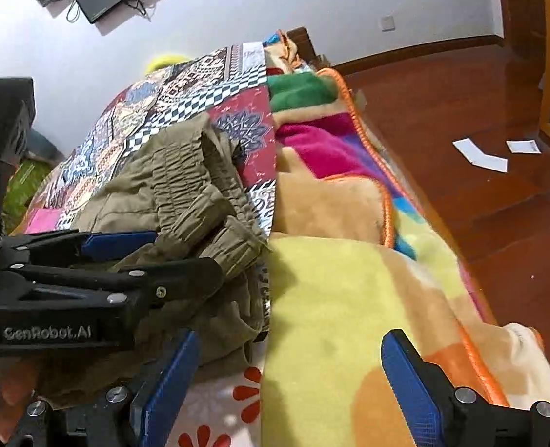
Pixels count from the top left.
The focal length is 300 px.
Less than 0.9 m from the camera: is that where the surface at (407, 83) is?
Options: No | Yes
No

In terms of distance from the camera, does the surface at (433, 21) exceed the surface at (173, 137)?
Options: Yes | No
Yes

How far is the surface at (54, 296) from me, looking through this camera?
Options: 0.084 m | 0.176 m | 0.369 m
0.084 m

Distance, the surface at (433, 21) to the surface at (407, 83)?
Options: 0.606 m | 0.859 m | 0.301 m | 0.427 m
0.606 m

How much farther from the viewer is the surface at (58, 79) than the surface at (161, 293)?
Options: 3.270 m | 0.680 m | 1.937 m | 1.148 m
1.148 m

